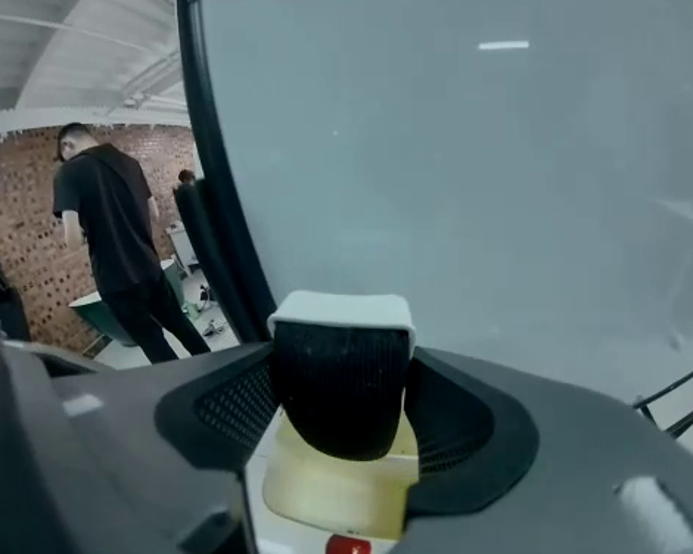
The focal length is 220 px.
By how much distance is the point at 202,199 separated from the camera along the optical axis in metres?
0.110

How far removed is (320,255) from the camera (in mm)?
117

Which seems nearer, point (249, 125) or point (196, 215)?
point (249, 125)

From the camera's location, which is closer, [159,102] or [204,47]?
[204,47]

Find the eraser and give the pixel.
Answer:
(338, 388)

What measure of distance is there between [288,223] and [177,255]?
3.621 metres

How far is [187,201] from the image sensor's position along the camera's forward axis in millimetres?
108

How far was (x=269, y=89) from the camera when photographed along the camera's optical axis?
0.074m

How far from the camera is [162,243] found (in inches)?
103.18

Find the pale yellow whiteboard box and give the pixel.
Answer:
(326, 494)

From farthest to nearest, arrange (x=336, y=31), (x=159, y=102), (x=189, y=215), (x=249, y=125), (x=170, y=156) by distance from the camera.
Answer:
1. (x=170, y=156)
2. (x=159, y=102)
3. (x=189, y=215)
4. (x=249, y=125)
5. (x=336, y=31)

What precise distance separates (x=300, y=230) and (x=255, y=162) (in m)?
0.041

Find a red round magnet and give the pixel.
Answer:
(345, 551)

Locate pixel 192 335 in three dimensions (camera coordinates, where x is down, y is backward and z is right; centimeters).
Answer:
(37.5, -118.0, -90.8)

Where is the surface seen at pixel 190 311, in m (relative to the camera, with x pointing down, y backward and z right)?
(0.394, -1.991, -1.548)

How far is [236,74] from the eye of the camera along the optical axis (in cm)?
7.1

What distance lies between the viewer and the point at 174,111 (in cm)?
223.4

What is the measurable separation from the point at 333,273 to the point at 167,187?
3779 millimetres

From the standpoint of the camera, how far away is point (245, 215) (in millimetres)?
114
